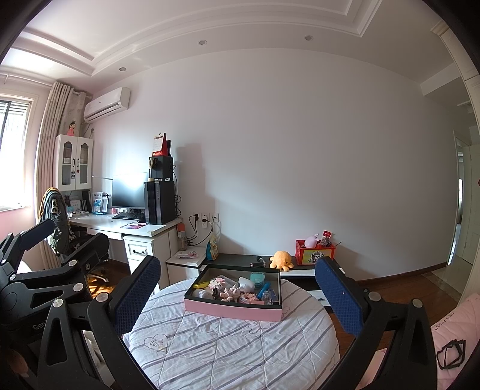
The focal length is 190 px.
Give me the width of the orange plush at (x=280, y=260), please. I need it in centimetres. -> 16.7 cm.
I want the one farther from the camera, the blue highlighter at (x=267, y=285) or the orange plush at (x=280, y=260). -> The orange plush.
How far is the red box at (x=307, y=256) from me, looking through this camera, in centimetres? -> 143.1 cm.
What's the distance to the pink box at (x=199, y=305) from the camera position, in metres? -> 0.470 m.
